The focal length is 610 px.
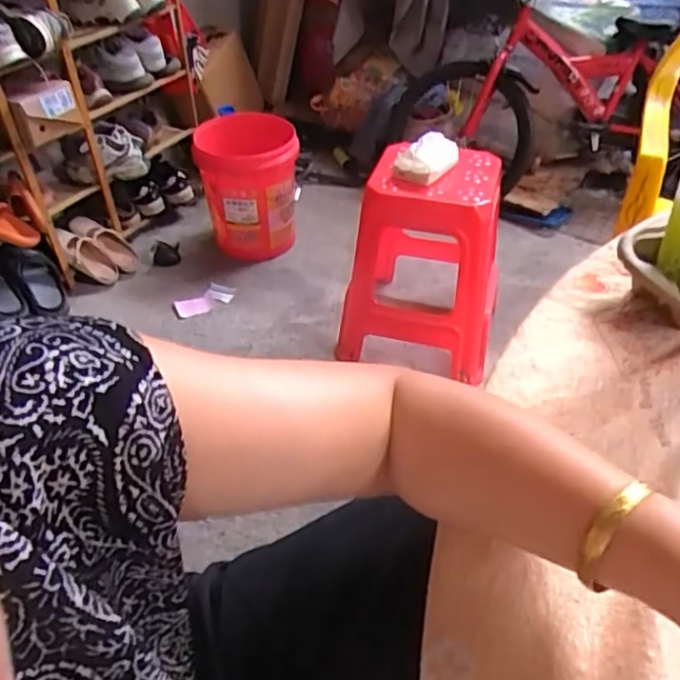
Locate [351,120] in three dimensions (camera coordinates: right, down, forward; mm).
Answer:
(41, -751, 2079)

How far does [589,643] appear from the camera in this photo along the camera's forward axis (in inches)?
11.87

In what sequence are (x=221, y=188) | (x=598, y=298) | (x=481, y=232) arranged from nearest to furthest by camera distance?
(x=598, y=298), (x=481, y=232), (x=221, y=188)

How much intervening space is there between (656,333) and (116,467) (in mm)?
401

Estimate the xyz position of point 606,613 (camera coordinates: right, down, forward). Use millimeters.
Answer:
(136, 140, 311)

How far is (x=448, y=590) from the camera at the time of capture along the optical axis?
0.325 metres

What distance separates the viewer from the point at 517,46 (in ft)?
5.954

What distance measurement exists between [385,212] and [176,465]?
3.545 feet

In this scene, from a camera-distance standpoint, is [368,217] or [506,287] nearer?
[368,217]

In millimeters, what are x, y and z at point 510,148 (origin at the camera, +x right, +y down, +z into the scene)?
(571, -641, 2029)

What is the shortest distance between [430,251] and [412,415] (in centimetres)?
138.4

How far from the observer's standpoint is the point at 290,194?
1.678m

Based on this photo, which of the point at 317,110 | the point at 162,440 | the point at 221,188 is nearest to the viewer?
the point at 162,440

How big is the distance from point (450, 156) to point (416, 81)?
0.761 meters

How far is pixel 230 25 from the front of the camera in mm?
1861

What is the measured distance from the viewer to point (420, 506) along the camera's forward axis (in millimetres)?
342

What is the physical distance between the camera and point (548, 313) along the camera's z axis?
1.596 ft

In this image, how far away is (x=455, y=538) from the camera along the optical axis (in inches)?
13.39

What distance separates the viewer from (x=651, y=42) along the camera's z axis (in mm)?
1789

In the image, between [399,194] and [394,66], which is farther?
[394,66]

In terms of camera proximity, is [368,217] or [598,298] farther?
[368,217]

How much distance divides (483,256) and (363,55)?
972 mm

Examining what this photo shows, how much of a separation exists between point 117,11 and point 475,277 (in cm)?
102.7
